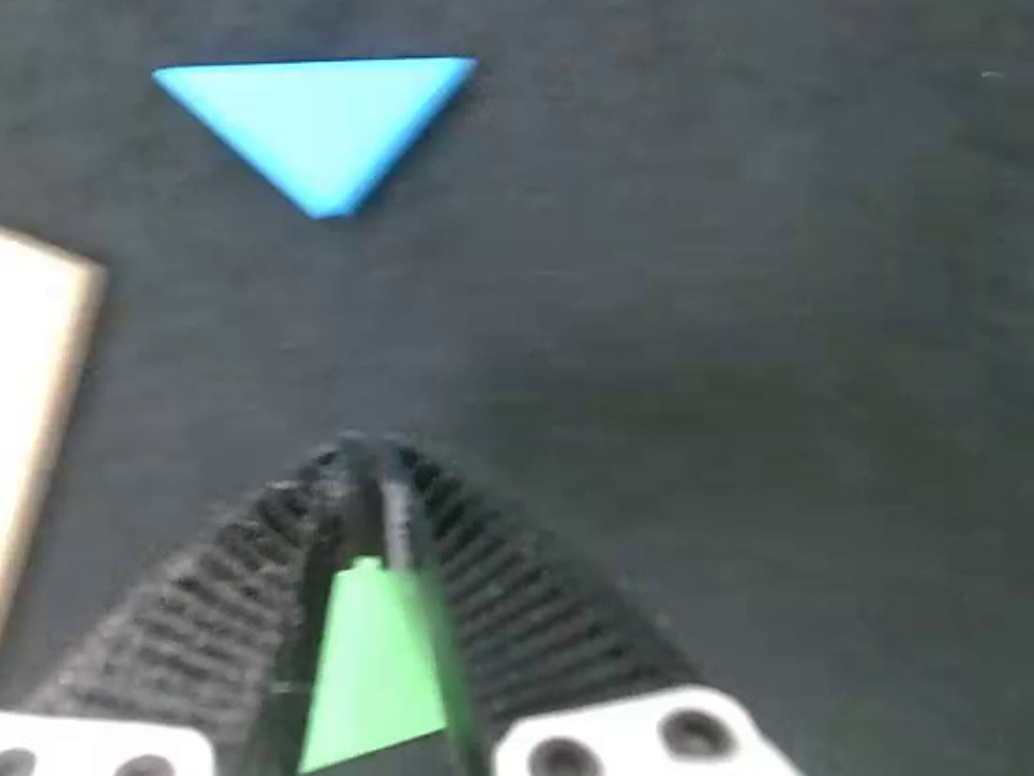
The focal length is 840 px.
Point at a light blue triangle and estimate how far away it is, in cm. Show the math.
Pixel: (318, 120)
Opposite edges: (314, 62), (321, 217)
Apparent size = √((321 - 314)² + (217 - 62)²) = 155 px
Real size ≈ 2.4 cm
Distance = focal length × real size / apparent size = 840 × 2.4 / 155 = 13.0 cm
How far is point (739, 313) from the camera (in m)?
0.153
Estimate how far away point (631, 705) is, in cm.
7.8
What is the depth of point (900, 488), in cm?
16.0
